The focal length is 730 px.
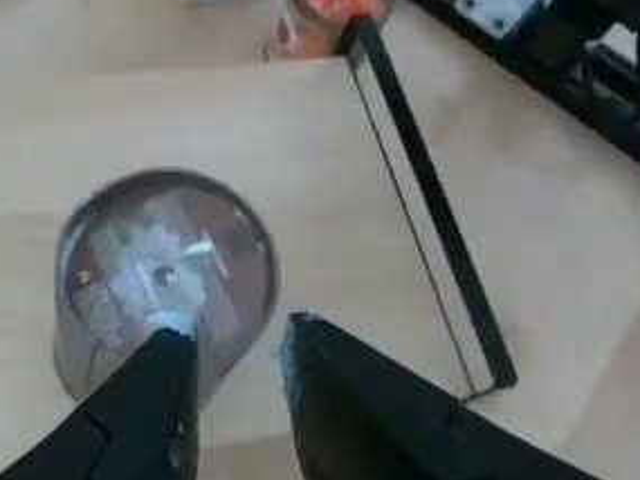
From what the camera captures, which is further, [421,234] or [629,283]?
[629,283]

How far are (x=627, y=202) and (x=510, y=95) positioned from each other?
0.406 ft

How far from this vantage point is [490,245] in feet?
1.884

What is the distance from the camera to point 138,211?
0.238m

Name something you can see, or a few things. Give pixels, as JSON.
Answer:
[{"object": "grey glass jar", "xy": [162, 261]}]

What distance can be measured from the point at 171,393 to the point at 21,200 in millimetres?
272

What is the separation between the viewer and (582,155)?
641mm

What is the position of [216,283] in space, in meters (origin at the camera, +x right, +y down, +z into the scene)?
(-0.033, 0.014, 0.233)

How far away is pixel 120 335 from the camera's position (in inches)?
8.59

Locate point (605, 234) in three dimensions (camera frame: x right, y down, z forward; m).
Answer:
(0.213, -0.005, 0.612)

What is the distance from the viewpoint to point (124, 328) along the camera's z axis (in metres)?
0.219

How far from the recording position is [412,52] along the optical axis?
0.637 m

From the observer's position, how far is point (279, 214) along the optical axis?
1.175ft

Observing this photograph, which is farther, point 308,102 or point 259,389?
point 308,102

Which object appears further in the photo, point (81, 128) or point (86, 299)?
point (81, 128)

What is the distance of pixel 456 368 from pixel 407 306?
35mm

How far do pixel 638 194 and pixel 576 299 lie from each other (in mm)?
123

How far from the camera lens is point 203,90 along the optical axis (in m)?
0.375
